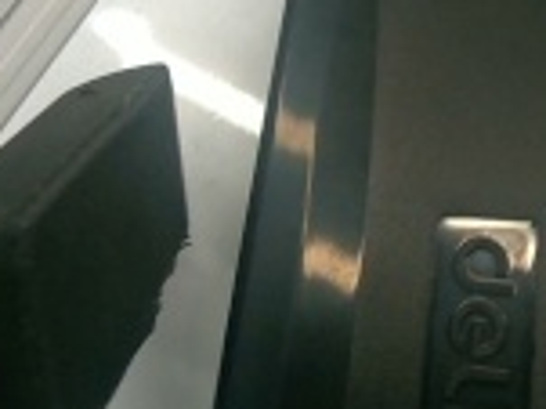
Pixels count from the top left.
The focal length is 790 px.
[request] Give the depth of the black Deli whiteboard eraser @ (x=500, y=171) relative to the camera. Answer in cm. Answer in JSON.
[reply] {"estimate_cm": 8.7}
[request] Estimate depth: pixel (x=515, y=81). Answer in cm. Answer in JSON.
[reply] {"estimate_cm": 9.0}
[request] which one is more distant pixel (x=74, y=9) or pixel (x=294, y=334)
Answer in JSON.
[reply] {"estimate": "pixel (x=74, y=9)"}
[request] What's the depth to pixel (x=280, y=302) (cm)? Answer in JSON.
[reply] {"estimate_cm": 9.0}
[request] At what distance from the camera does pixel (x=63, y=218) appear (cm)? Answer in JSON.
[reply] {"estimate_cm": 7.5}
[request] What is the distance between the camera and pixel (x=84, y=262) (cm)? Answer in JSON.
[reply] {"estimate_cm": 7.8}
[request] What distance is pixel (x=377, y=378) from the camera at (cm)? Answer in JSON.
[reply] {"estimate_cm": 8.6}
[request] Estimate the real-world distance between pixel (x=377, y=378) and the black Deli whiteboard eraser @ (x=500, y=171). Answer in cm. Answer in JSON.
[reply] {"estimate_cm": 2.6}
